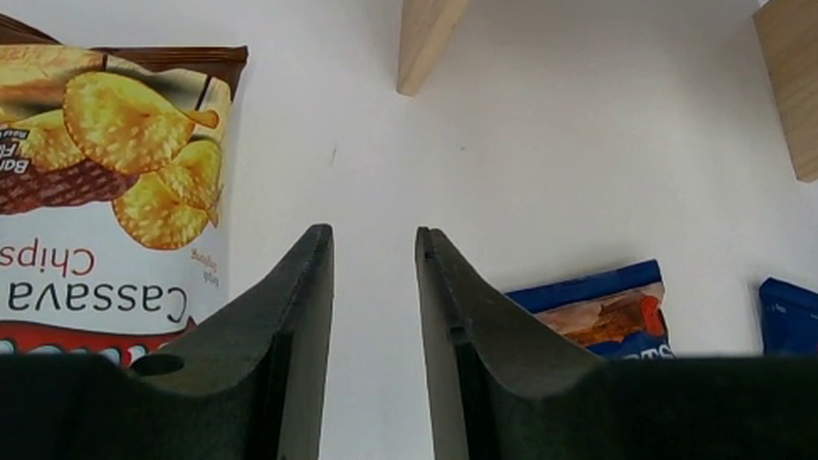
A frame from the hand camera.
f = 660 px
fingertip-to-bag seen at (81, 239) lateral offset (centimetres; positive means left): 15.2
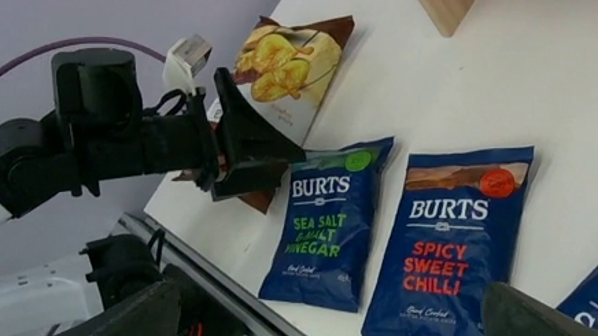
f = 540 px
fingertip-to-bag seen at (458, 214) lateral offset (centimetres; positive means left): -11.4
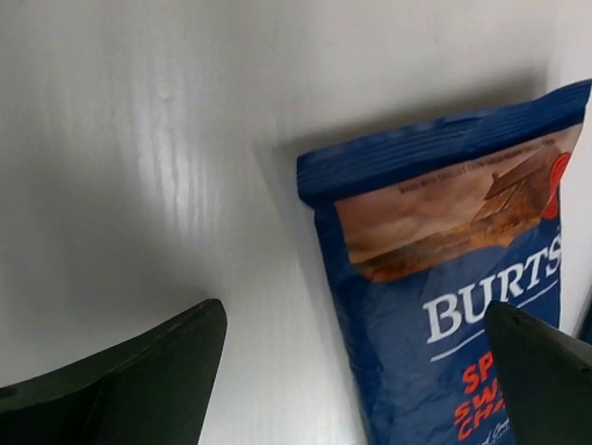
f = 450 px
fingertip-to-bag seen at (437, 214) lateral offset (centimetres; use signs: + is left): -2.8
